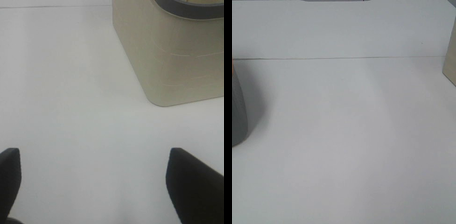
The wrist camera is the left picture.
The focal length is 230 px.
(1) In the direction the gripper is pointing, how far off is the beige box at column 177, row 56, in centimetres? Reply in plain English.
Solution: Measured along the approach axis, the fingertips are short of the beige box at column 177, row 56 by 23.8 cm.
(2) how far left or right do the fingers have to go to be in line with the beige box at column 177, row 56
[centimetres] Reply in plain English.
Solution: Centering the tool tip on the beige box at column 177, row 56 calls for a sideways translation of 12.7 cm right.
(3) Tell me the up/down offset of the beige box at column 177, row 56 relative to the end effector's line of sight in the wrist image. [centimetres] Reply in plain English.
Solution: The end-effector-frame vertical offset from the gripper line to the beige box at column 177, row 56 comes out to 1.6 cm up.
